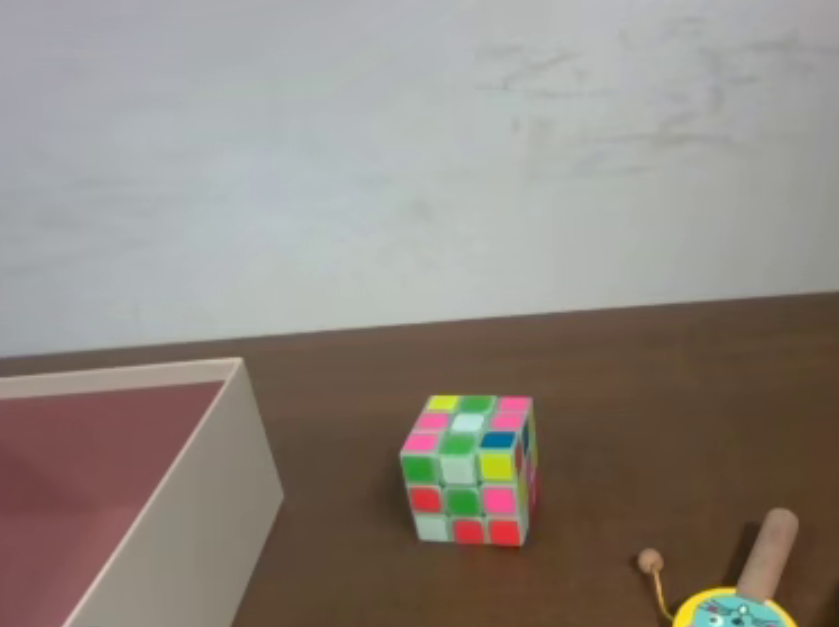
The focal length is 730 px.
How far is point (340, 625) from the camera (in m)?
0.34
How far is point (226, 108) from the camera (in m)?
0.56
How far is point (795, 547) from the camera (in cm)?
35.1
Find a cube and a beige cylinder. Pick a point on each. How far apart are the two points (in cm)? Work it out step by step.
Cube: pixel (466, 452), depth ≈ 35.1 cm
Beige cylinder: pixel (761, 571), depth ≈ 31.7 cm
Difference in the image plane ≈ 13.8 cm
Depth difference = 35.1 − 31.7 = 3.4 cm
Total distance = √(difference in the image plane² + depth difference²) = √(13.8² + 3.4²) = 14.2 cm
